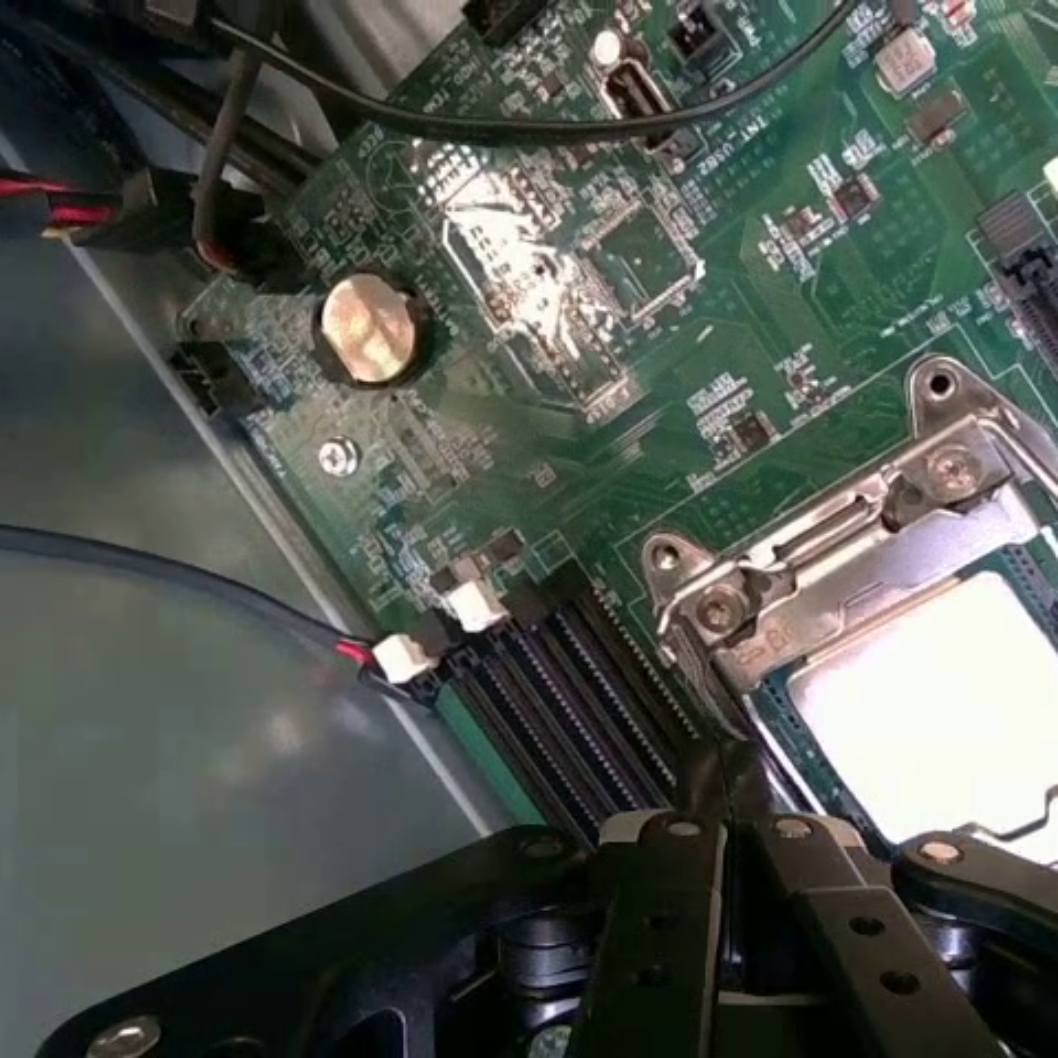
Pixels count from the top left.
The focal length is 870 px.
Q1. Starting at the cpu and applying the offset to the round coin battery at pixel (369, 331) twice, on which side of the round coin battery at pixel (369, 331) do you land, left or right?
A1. left

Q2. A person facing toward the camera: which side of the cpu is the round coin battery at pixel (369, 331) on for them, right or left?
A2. right

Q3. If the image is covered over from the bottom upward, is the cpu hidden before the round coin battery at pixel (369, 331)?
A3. yes

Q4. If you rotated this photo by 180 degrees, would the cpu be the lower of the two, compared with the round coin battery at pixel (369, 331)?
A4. no

